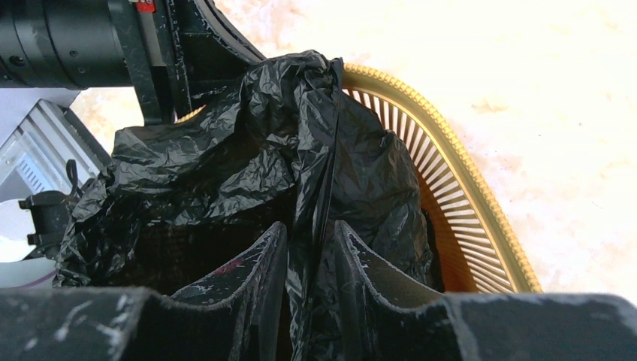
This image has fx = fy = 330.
The camera is separated from the spot at pixel (514, 244) by 6.1 inches.
The camera is separated from the spot at pixel (602, 262) by 14.9 inches.
The spot at pixel (602, 262) lies at a distance from the spot at pixel (553, 50) of about 10.6 inches.
The z-distance from the camera to the spot at pixel (553, 50) is 16.3 inches.
